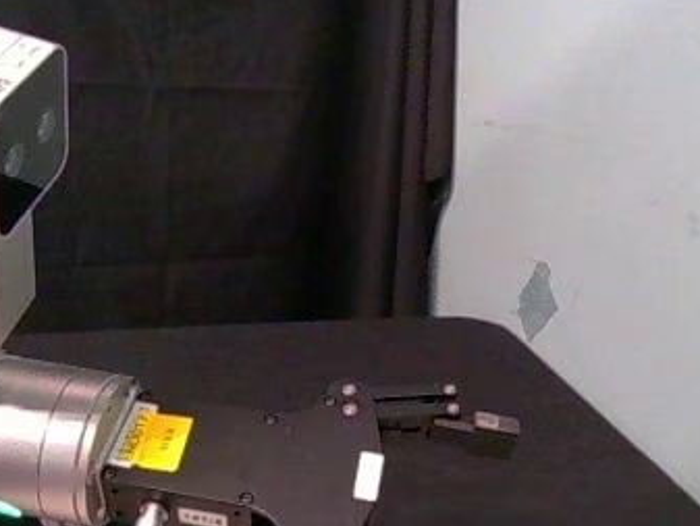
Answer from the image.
Is it the case that point (175,127) is closer to the camera than point (617,423)? Answer yes or no.
No.

Distance of point (509,136) from the lens (cm)?
Around 76.7cm.

Estimate the camera's range to point (52,177). In cm, please.
Around 24.1cm.

How far away does point (140,132) sit from the point where this was shot (cm)?
Around 84.1cm.

How far away does point (52,235) sit from the point where this was shot (cm)?
Around 83.9cm.

the depth at point (94,132) (cm)?
Around 82.4cm.

Distance of point (52,177) relative to point (140,132) (cm)?
Around 62.2cm.

